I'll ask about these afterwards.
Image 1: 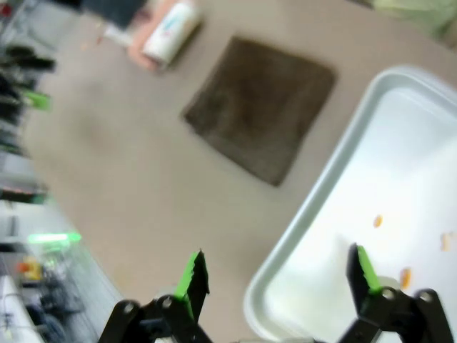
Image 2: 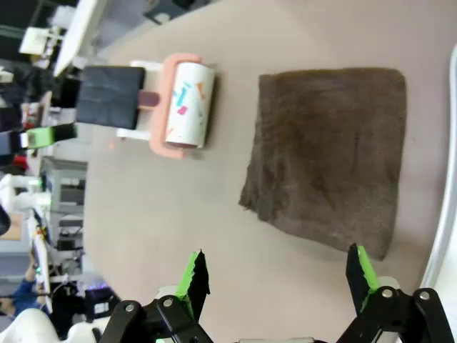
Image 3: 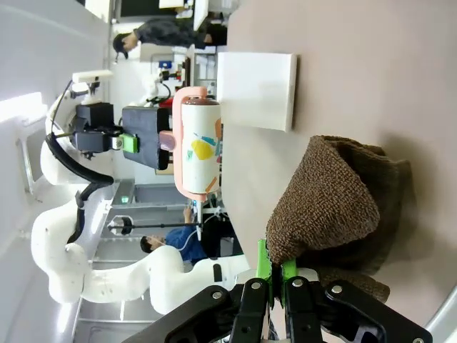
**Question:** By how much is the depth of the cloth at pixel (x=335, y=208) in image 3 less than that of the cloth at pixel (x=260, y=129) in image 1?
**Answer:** 20.0 cm

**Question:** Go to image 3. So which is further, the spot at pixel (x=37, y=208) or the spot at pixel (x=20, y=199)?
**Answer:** the spot at pixel (x=37, y=208)

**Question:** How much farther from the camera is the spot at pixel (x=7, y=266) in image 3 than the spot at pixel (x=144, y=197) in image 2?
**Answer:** 121.4 cm

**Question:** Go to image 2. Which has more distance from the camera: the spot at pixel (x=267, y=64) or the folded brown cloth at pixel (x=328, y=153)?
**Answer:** the spot at pixel (x=267, y=64)

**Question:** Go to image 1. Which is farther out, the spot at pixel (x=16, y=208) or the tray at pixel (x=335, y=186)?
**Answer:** the spot at pixel (x=16, y=208)

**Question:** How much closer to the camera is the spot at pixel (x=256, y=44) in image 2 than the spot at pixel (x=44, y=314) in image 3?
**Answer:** 179.8 cm

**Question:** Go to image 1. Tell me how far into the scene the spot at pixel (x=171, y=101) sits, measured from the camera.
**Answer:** 37.9 cm

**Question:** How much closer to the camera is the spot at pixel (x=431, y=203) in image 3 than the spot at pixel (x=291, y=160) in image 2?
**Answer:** 11.2 cm

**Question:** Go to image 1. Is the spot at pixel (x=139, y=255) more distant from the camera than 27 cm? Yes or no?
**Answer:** yes

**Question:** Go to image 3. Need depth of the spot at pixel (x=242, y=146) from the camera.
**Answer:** 59.6 cm

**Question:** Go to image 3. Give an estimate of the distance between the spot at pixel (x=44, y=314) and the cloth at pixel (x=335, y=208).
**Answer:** 321.2 cm

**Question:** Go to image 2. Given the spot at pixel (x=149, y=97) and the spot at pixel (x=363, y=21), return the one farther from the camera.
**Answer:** the spot at pixel (x=149, y=97)

